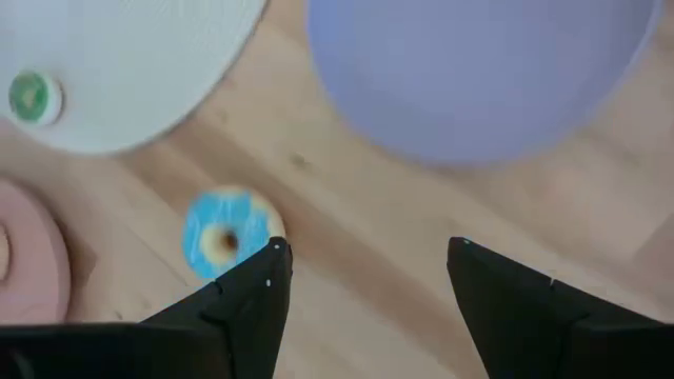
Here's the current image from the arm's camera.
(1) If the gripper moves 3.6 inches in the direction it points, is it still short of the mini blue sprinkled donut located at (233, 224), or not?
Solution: Yes.
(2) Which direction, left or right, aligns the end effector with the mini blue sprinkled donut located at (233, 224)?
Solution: My answer: left.
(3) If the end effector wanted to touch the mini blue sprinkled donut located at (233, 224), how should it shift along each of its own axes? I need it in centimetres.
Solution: It's 8.6 centimetres left, 5.4 centimetres down and 13.0 centimetres forward.
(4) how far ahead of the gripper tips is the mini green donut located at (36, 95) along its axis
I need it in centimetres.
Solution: 22.9 centimetres in the pointing direction.
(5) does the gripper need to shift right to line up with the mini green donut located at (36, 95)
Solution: No.
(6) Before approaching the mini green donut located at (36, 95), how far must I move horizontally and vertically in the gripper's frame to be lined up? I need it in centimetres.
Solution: In the tool frame, pointing the fingers straight at the mini green donut located at (36, 95) calls for a shift of 28.9 centimetres left and 3.0 centimetres up.
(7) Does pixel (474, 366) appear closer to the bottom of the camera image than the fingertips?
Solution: Yes.
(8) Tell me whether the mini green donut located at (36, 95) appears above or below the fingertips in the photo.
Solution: In the photo, the mini green donut located at (36, 95) is above the fingertips.
